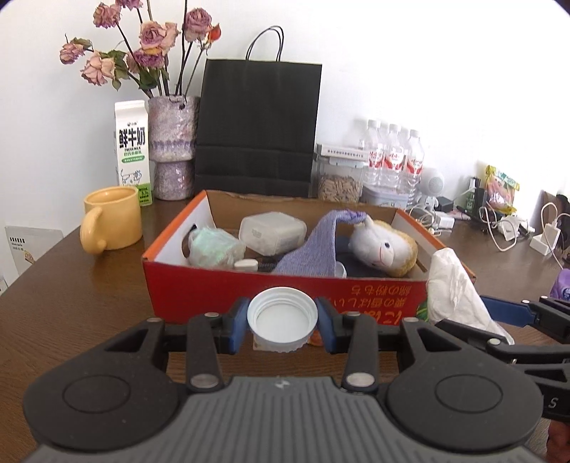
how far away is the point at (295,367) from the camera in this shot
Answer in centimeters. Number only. 20.6
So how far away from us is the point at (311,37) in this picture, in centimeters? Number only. 53.0
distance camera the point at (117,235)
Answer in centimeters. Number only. 34.3
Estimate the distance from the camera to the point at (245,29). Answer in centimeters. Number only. 51.1
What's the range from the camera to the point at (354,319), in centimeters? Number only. 9.9
